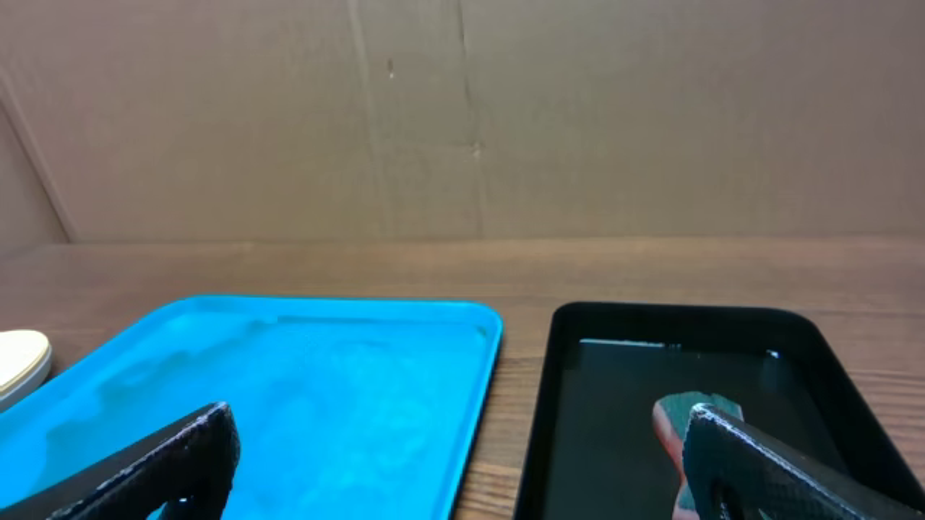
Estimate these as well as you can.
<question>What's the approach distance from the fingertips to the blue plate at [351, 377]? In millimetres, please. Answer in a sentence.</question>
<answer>Looking down the gripper's axis, the fingertips are behind the blue plate at [351, 377] by 257 mm.</answer>
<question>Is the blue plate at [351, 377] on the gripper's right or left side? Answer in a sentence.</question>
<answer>Relative to the gripper, the blue plate at [351, 377] is on the left.</answer>
